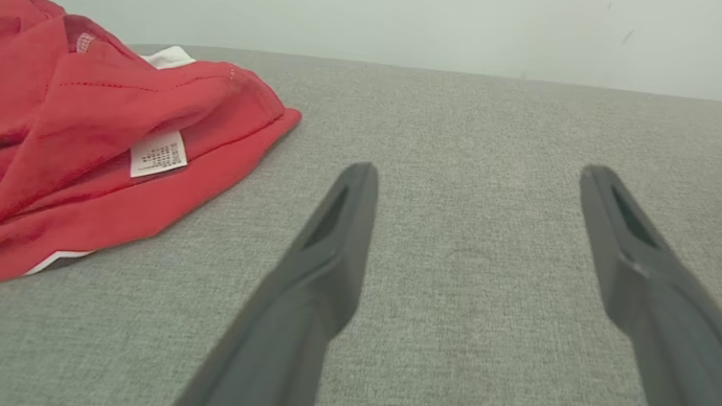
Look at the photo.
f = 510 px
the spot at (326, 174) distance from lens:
11.9 in
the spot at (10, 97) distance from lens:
11.3 in
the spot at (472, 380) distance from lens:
8.0 in
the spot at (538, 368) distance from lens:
8.0 in
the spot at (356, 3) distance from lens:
23.6 in
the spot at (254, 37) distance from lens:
25.4 in
